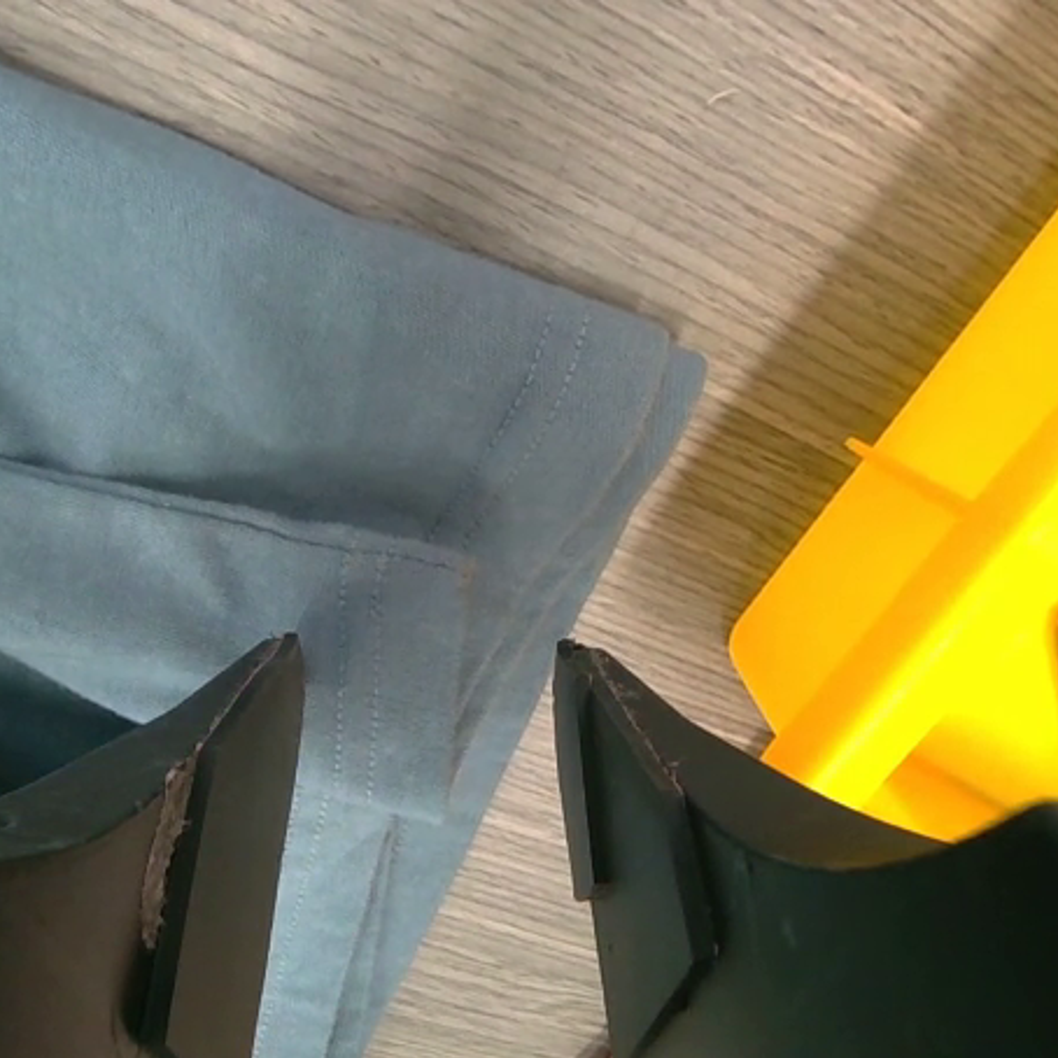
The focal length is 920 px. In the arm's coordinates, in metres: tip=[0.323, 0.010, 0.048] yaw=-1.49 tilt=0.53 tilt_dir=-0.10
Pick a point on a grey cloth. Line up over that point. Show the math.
Grey cloth: pixel (75, 408)
Spot straight below the gripper: (419, 604)
Gap right in the picture ≈ -0.060 m
Gap up in the picture ≈ 0.037 m
Picture right, in the arm's axes = (cos(yaw), sin(yaw)) = (cos(-1.49), sin(-1.49)) = (0.081, -0.997)
Picture up, in the arm's axes = (-sin(yaw), cos(yaw)) = (0.997, 0.081)
Move = gap right · picture right + gap up · picture up = -0.060 · (0.081, -0.997) + 0.037 · (0.997, 0.081) = (0.032, 0.063) m
New position = tip + move = (0.323, 0.010) + (0.032, 0.063) = (0.355, 0.073) m
Distance to move = √(0.032² + 0.063²) = 0.071 m
Already lined up (within 0.02 m)? 0.071 ≥ 0.02, so no
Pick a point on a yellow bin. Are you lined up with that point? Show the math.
Yellow bin: pixel (1012, 502)
Spot straight below the gripper: (419, 604)
Gap right in the picture ≈ 0.077 m
Gap up in the picture ≈ 0.034 m
Picture right, in the arm's axes = (cos(yaw), sin(yaw)) = (cos(-1.49), sin(-1.49)) = (0.081, -0.997)
Picture up, in the arm's axes = (-sin(yaw), cos(yaw)) = (0.997, 0.081)
Move = gap right · picture right + gap up · picture up = 0.077 · (0.081, -0.997) + 0.034 · (0.997, 0.081) = (0.040, -0.074) m
New position = tip + move = (0.323, 0.010) + (0.040, -0.074) = (0.363, -0.064) m
Distance to move = √(0.040² + (-0.074)²) = 0.084 m
Lined up (within 0.02 m)? 0.084 ≥ 0.02, so no
